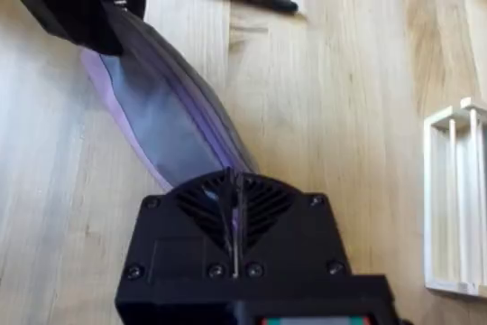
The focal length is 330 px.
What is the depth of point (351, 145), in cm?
36.7
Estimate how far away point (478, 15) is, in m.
0.456
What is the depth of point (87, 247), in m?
0.294
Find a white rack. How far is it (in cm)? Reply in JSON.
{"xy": [469, 195], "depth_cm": 33.8}
